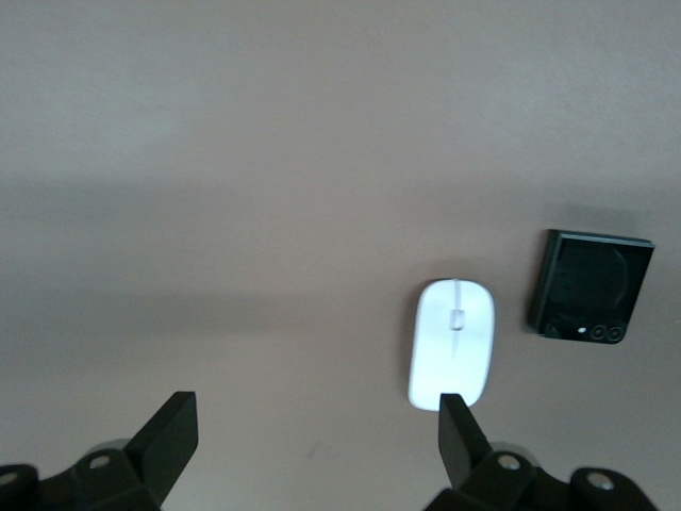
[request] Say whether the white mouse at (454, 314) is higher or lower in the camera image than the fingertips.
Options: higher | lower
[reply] higher
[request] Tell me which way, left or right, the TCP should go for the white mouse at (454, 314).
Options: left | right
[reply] right
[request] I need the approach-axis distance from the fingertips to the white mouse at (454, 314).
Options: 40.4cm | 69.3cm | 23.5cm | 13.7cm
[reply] 13.7cm
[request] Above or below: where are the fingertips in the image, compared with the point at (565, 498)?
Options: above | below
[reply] above
